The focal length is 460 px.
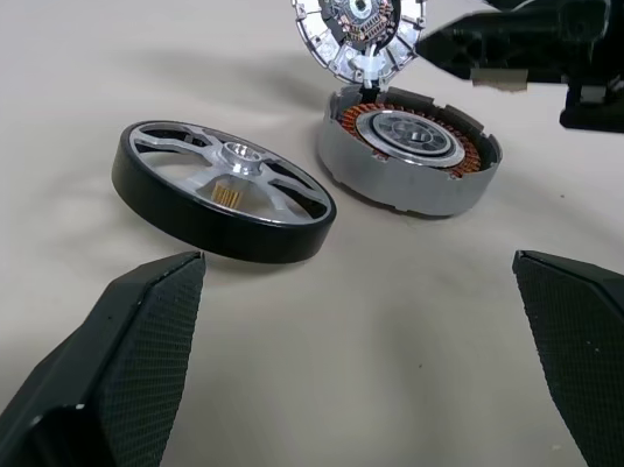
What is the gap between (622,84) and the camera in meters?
0.17

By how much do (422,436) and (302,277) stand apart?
2.82 inches

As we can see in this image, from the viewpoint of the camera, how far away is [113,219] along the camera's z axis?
18.4cm

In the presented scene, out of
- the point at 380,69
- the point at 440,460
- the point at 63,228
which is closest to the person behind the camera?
the point at 440,460

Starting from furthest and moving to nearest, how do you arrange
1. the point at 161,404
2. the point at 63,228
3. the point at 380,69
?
the point at 380,69, the point at 63,228, the point at 161,404

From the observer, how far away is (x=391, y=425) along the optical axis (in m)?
0.13

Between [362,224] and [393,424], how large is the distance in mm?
104

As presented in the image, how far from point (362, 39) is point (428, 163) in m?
0.09

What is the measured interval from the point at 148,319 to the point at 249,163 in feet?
0.37

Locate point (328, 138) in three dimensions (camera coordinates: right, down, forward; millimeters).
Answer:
(8, -47, 229)

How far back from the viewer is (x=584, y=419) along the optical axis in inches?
2.94

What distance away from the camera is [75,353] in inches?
2.44

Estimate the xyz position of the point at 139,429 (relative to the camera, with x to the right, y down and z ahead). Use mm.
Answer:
(-25, 29, 67)

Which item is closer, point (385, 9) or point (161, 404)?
point (161, 404)

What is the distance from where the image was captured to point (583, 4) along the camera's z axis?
0.460 ft

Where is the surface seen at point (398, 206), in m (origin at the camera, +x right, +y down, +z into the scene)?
(0.042, -0.013, 0.224)

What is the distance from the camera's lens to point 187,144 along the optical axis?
0.18 metres

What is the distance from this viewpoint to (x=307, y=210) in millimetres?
180

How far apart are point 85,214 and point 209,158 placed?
0.182 feet

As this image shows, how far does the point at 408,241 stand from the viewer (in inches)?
8.51

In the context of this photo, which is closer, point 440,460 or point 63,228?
point 440,460

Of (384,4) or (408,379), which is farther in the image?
(384,4)
